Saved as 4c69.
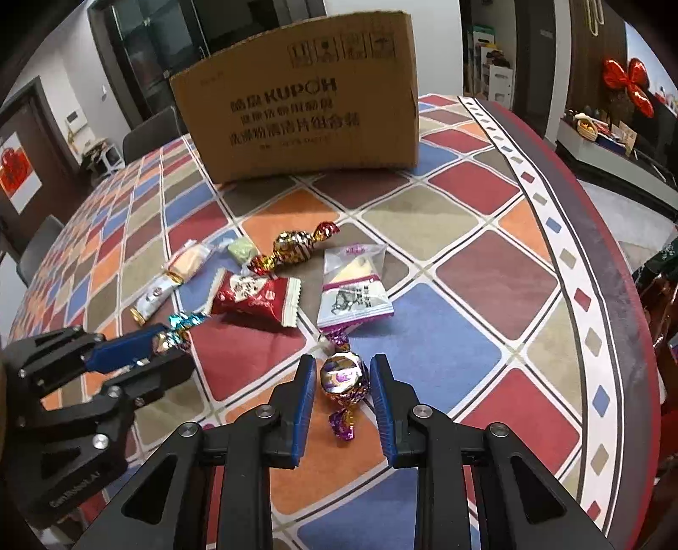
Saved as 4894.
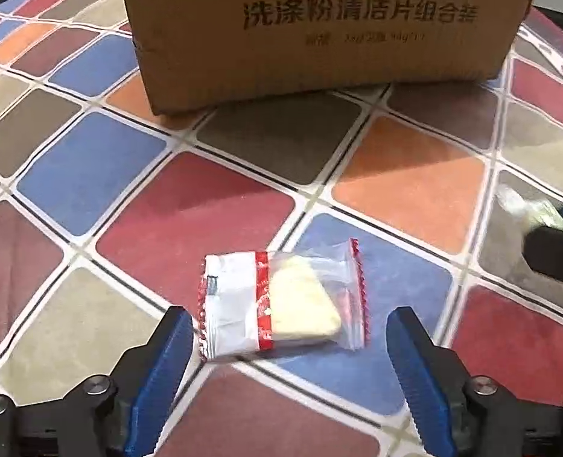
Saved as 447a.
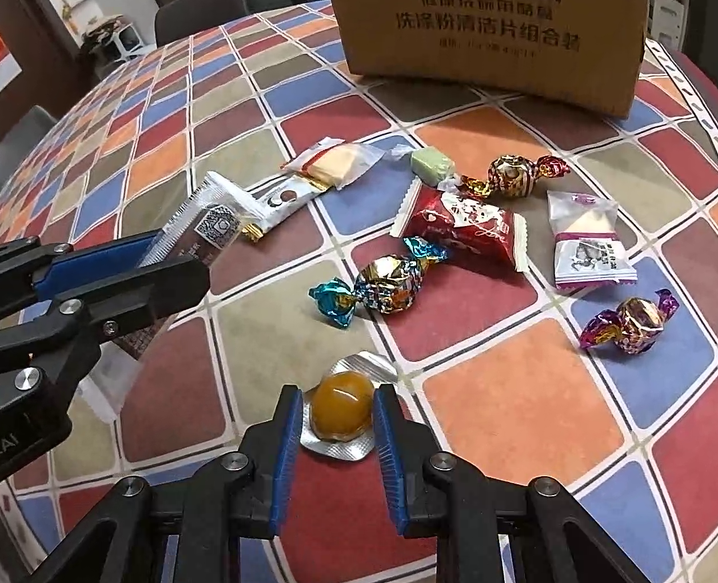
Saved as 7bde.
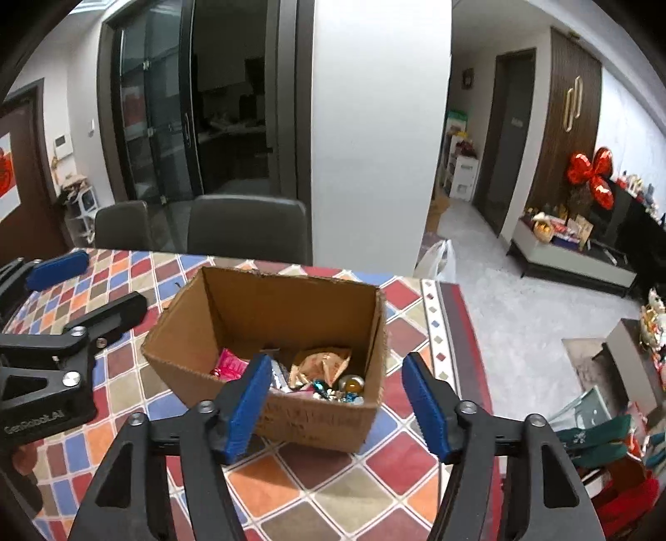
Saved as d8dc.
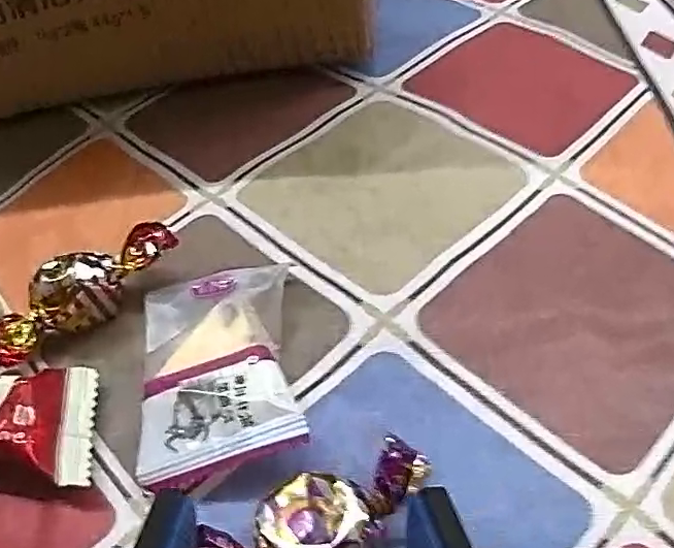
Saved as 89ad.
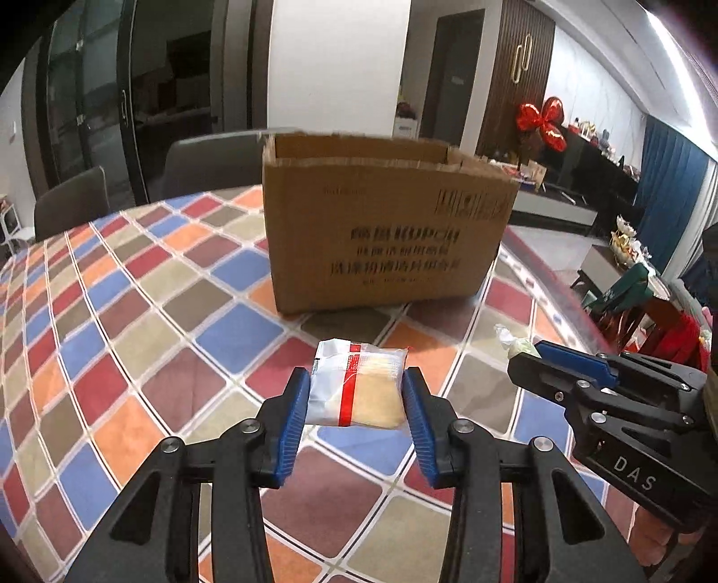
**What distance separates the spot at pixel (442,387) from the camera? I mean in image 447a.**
5.2 inches

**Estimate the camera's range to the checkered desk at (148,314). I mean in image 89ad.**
9.9 inches

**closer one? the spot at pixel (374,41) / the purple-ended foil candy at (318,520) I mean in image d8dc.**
the purple-ended foil candy at (318,520)

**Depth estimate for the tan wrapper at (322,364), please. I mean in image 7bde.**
12.3 inches

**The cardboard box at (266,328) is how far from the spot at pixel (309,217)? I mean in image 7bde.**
41.3 inches

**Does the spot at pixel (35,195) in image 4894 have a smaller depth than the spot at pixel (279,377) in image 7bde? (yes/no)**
yes

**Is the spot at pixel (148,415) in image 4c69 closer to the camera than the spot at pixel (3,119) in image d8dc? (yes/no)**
yes

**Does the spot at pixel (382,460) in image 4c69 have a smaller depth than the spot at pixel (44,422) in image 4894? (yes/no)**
no

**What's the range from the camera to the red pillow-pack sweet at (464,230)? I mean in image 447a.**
5.8 inches

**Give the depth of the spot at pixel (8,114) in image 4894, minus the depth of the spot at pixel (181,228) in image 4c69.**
-1.5 inches

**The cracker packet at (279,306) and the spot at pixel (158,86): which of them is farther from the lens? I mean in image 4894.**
the spot at pixel (158,86)

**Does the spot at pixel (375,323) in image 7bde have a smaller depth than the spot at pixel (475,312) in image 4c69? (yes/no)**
no

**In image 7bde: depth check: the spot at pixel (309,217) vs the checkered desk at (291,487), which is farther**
the spot at pixel (309,217)

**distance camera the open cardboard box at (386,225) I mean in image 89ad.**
8.5 inches

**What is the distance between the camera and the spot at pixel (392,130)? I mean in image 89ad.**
44.5 inches

